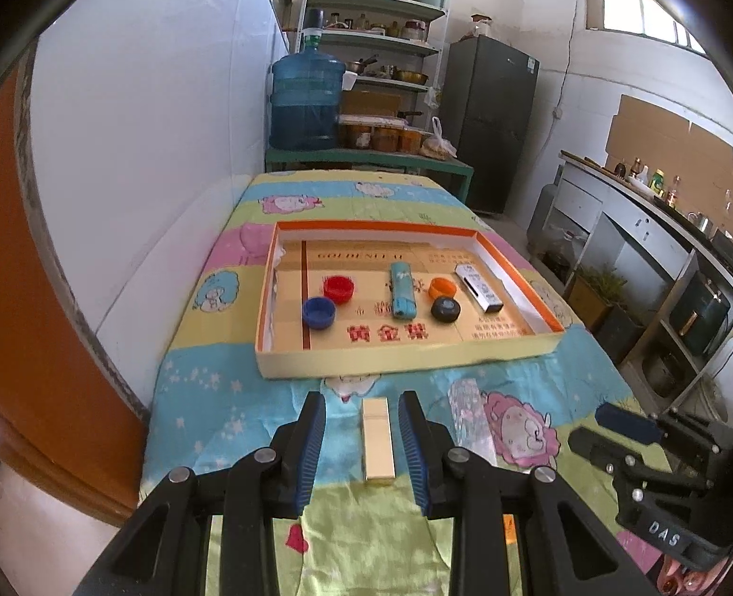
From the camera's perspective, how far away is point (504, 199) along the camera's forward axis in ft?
7.105

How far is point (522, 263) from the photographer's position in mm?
443

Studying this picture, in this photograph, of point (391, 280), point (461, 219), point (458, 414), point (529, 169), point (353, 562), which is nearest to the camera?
point (353, 562)

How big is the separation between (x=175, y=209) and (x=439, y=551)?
1.251 feet

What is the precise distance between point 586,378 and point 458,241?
271mm

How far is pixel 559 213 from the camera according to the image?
50.91 inches

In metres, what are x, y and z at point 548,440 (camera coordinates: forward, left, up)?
(0.190, -0.156, -0.117)

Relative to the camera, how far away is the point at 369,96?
968 millimetres

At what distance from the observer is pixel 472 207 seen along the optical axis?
2.174 meters

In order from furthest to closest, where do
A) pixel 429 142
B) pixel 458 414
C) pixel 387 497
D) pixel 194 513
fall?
pixel 429 142 > pixel 458 414 > pixel 387 497 > pixel 194 513

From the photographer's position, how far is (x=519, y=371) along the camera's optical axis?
247 mm

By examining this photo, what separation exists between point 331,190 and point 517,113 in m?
2.010

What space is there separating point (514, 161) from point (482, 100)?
593 millimetres

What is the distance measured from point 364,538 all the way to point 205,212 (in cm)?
41.2

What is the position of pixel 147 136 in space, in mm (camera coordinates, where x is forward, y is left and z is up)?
(170, 189, 148)

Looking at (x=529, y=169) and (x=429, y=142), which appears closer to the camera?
(x=429, y=142)

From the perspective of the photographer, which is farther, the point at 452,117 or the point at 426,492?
the point at 452,117

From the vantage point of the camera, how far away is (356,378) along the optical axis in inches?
8.76

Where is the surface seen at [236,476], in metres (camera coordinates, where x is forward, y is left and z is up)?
(0.062, 0.036, -0.048)

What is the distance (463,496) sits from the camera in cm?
5.8

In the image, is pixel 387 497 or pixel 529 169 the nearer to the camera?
pixel 387 497

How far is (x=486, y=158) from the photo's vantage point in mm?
1909

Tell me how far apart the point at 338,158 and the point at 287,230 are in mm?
730
